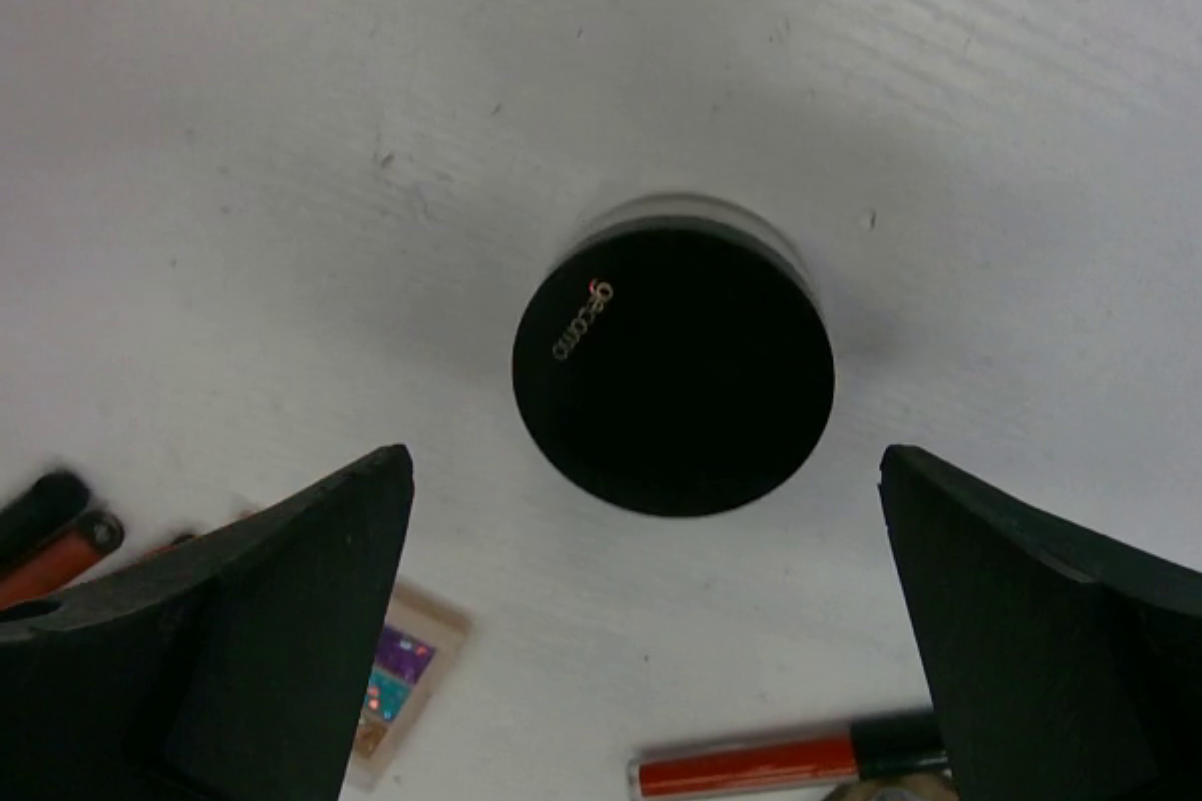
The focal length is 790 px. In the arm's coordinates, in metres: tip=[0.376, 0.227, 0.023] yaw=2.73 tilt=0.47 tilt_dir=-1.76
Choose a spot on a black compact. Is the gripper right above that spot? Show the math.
Black compact: pixel (672, 369)
Where the gripper would land: (645, 448)
Error right in the picture ≈ 0.005 m
Error up in the picture ≈ 0.018 m
Picture right, in the arm's axes = (cos(yaw), sin(yaw)) = (cos(2.73), sin(2.73)) = (-0.916, 0.400)
Picture up, in the arm's axes = (-sin(yaw), cos(yaw)) = (-0.400, -0.916)
Move = error right × picture right + error up × picture up = 0.005 × (-0.916, 0.400) + 0.018 × (-0.400, -0.916) = (-0.012, -0.014) m
New position = tip + move = (0.376, 0.227) + (-0.012, -0.014) = (0.364, 0.213) m
Length of the move = √((-0.012)² + (-0.014)²) = 0.018 m
Lined up (within 0.02 m)? 0.018 < 0.02, so yes
